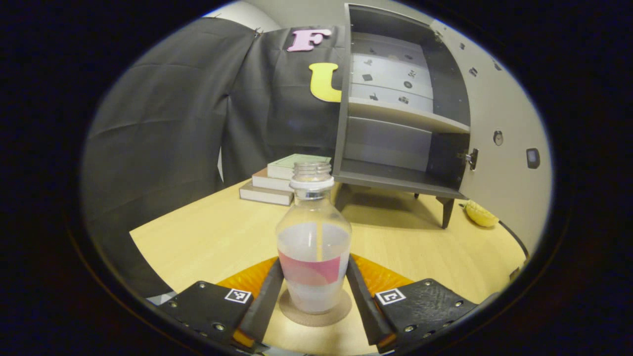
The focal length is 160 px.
Tell me how far into the scene the spot at (422, 141) sits, measured from the camera.
=> 52.2 cm
Nearer to camera: the spot at (314, 142), or the spot at (240, 264)?
=> The spot at (240, 264)
distance from camera to the spot at (218, 128)?
=> 90.0 cm
Please identify which of the spot at (419, 238) and the spot at (238, 285) is nearest the camera.
=> The spot at (238, 285)
Is the spot at (221, 188) more distant from the camera than 64 cm? True or false?
=> True
